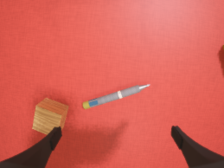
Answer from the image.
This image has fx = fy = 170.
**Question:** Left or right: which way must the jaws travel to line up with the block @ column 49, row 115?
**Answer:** left

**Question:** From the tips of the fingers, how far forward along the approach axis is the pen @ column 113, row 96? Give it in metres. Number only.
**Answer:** 0.098

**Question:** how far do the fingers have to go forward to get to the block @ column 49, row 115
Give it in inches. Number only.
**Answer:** 2.8

